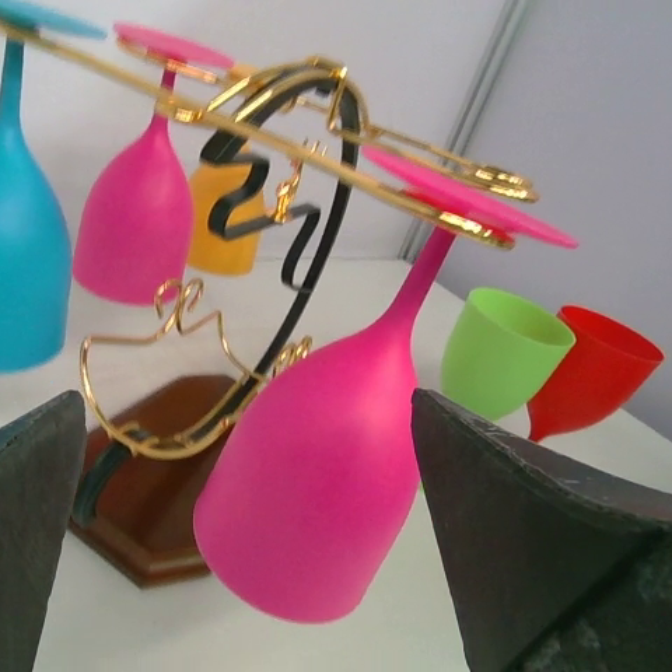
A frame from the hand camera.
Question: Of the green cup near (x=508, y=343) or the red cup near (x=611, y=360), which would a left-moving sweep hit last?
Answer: the green cup

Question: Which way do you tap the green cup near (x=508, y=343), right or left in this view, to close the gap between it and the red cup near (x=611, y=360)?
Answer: right

